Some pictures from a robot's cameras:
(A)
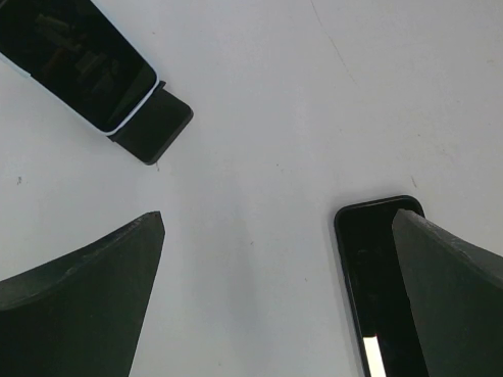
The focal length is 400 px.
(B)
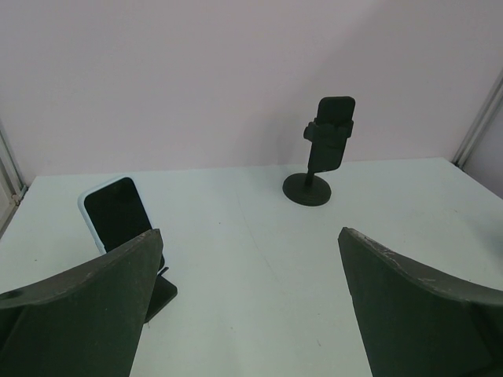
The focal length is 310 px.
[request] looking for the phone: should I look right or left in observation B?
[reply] left
